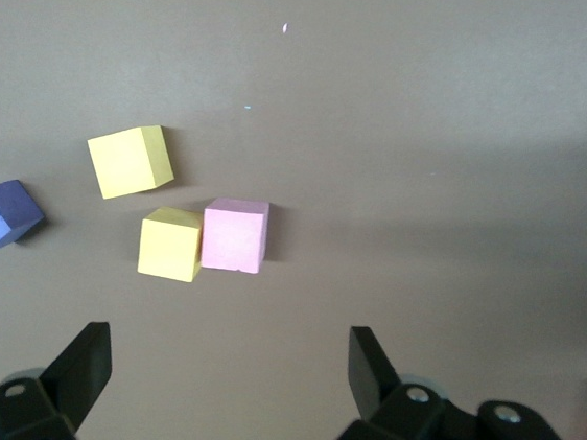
[request] Because of the yellow cube at pixel (131, 158), which side of the frame is the safe lane, left or right?
a: right
b: left
[reply] a
[request] Suppose the yellow cube at pixel (131, 158) stays put and the pink cube at pixel (235, 223) gets nudged away from it. Seen from the camera, does the pink cube at pixel (235, 223) slide left or right?
a: right
b: left
[reply] a
